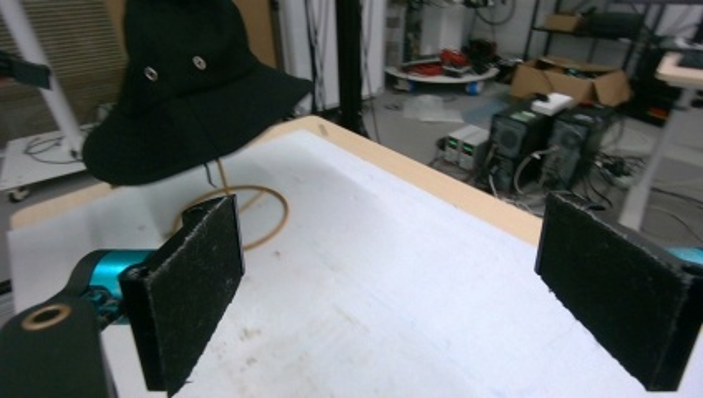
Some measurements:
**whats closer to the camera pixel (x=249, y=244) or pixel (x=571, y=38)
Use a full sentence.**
Looking at pixel (x=249, y=244) and pixel (x=571, y=38), what sits nearer the lens is pixel (x=249, y=244).

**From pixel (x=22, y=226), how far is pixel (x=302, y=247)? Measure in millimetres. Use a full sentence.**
The distance of pixel (x=22, y=226) from pixel (x=302, y=247) is about 415 mm.

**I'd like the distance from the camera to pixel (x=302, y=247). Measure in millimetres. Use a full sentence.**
From the lens, pixel (x=302, y=247) is about 458 mm away.

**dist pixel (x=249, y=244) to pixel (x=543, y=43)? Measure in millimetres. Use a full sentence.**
Pixel (x=249, y=244) and pixel (x=543, y=43) are 3451 mm apart.

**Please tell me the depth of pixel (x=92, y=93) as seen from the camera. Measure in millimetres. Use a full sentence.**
The camera is separated from pixel (x=92, y=93) by 2178 mm.

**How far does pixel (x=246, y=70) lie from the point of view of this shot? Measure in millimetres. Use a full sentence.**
The distance from the camera to pixel (x=246, y=70) comes out to 368 mm.

